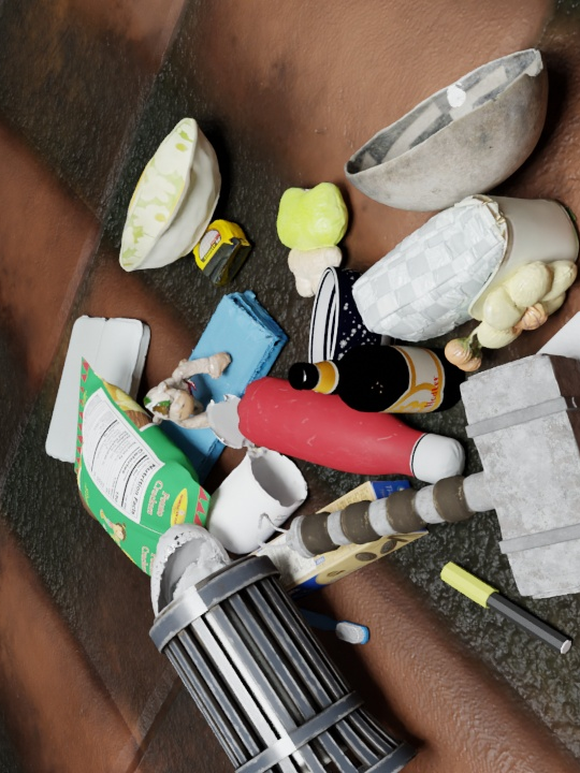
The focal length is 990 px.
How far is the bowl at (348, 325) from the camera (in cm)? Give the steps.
Opposite edges: (337, 267), (337, 360)
Real size ≈ 8.8 cm
Apparent size = 360 − 267 = 93 px
Distance from the camera = focal length × real size ÷ apparent size = 990 × 8.8 ÷ 93 = 93.7 cm
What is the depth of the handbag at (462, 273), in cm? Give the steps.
Opposite edges: (366, 327), (564, 205)
Real size ≈ 19.4 cm
Apparent size = √((564 − 366)² + (327 − 205)²) = 233 px
Distance from the camera = focal length × real size ÷ apparent size = 990 × 19.4 ÷ 233 = 82.4 cm
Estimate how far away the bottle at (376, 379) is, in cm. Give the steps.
Opposite edges: (287, 373), (463, 381)
Real size ≈ 15.2 cm
Apparent size = √((463 − 287)² + (381 − 373)²) = 176 px
Distance from the camera = focal length × real size ÷ apparent size = 990 × 15.2 ÷ 176 = 85.5 cm
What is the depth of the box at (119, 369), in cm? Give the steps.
Opposite edges: (108, 318), (73, 462)
Real size ≈ 20.0 cm
Apparent size = √((108 − 73)² + (462 − 318)²) = 148 px
Distance from the camera = focal length × real size ÷ apparent size = 990 × 20.0 ÷ 148 = 133.8 cm
